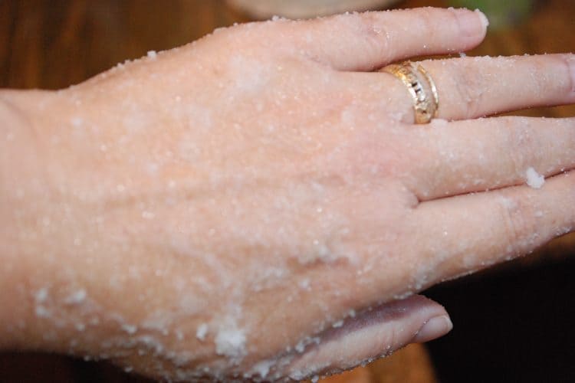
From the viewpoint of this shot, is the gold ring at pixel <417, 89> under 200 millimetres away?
No
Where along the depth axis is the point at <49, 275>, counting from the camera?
230 millimetres, roughly.
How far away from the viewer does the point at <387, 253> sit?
The depth is 246 millimetres.
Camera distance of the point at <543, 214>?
262 millimetres, roughly.
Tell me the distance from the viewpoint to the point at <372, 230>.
The depth is 246 millimetres.
